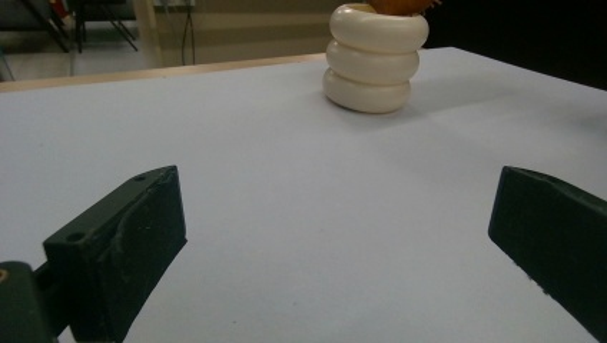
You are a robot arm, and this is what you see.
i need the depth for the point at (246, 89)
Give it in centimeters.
37.9 centimeters
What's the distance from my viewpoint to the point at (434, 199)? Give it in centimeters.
23.1 centimeters
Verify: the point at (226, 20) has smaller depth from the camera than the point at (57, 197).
no
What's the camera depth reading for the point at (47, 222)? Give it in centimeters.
18.2 centimeters
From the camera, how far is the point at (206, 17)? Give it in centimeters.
143.8 centimeters
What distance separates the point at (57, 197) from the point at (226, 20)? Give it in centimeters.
150.0 centimeters
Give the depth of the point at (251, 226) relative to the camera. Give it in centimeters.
19.4 centimeters
